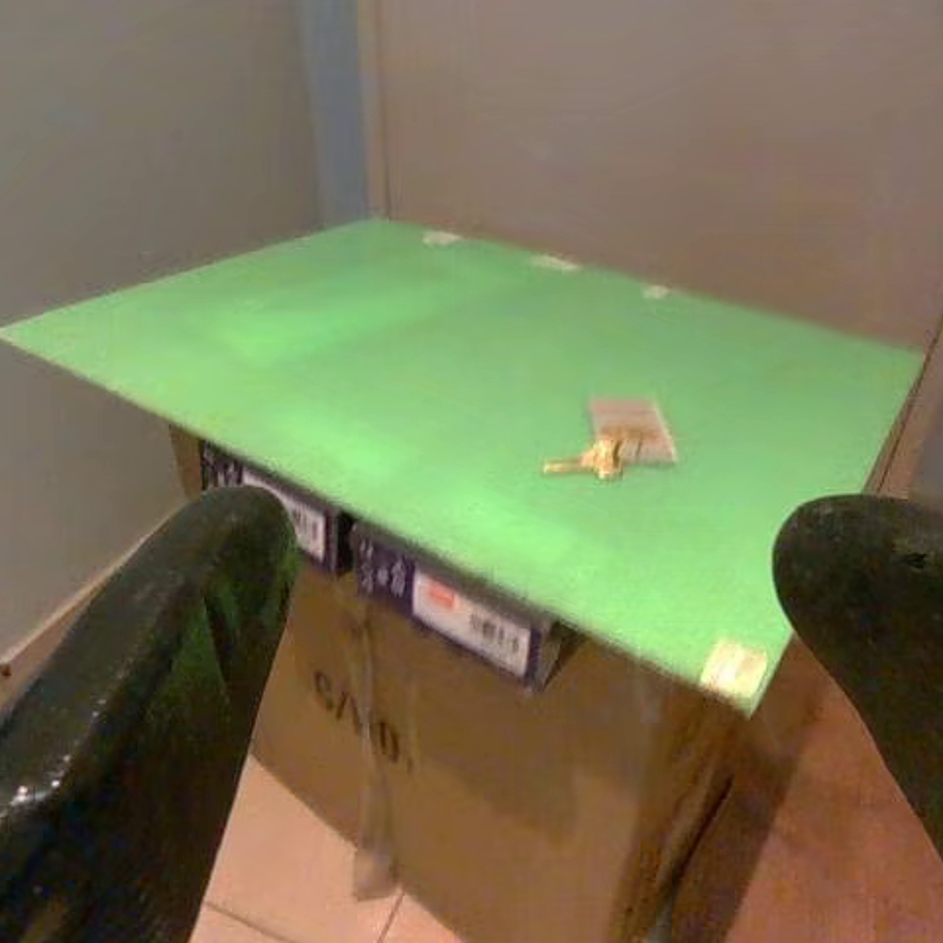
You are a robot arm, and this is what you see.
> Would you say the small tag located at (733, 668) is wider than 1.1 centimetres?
yep
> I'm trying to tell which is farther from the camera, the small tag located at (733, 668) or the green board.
the green board
